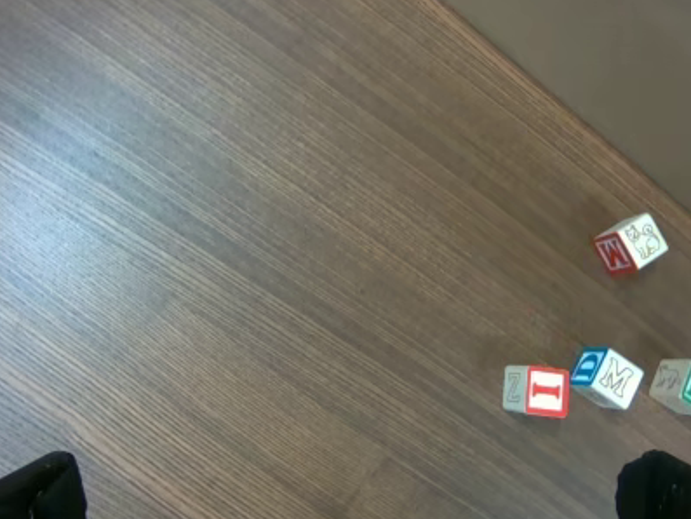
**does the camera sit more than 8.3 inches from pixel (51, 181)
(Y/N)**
Y

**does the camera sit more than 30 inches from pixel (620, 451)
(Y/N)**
N

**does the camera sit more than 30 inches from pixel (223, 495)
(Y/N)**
N

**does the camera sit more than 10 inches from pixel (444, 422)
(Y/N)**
Y

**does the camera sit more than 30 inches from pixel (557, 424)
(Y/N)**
N

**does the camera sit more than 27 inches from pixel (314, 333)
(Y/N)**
N

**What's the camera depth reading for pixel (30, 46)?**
14.1 inches

